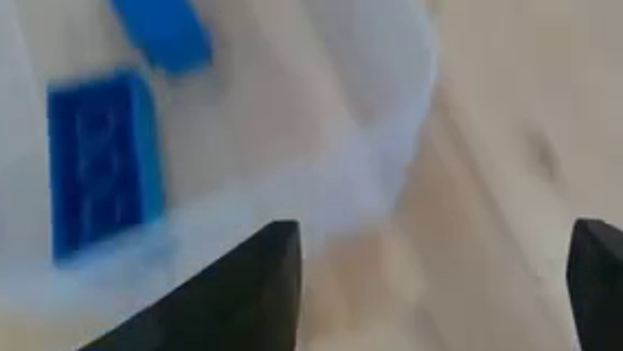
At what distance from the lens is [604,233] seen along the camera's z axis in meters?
0.098

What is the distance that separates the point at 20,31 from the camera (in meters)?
0.295

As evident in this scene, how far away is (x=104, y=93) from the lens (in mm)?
248

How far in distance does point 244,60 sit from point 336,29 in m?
0.038

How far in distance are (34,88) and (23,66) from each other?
0.012 meters

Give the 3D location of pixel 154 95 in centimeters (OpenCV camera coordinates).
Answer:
(-5.9, -3.1, 27.5)

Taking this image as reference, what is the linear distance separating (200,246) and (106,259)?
0.032 m

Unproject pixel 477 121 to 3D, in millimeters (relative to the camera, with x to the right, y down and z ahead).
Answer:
(60, -20, 252)

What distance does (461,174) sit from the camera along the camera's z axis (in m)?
0.246

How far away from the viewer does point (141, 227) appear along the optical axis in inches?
9.02

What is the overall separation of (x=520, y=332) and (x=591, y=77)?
0.097 meters

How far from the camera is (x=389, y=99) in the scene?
10.25 inches

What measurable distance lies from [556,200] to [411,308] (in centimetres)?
6.2

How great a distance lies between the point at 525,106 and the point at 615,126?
0.032 m

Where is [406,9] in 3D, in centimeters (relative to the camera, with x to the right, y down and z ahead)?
(3.8, -6.6, 27.4)

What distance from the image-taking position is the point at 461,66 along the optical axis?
0.859 feet

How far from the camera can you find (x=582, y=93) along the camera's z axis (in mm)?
250

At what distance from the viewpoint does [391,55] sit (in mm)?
267
